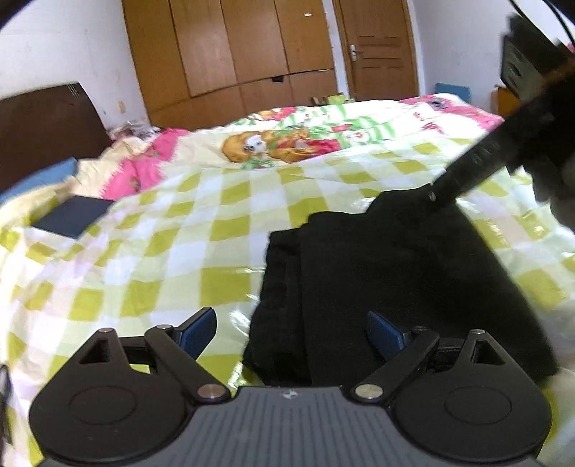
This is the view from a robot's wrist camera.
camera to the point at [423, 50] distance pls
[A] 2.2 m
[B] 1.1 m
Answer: [A] 2.2 m
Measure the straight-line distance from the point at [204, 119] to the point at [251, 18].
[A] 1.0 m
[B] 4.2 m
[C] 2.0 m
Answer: [A] 1.0 m
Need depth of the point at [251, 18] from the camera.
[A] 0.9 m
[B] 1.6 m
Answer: [B] 1.6 m
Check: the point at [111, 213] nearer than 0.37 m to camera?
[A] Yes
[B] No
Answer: [B] No
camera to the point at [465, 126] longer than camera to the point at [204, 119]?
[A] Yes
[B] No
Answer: [B] No
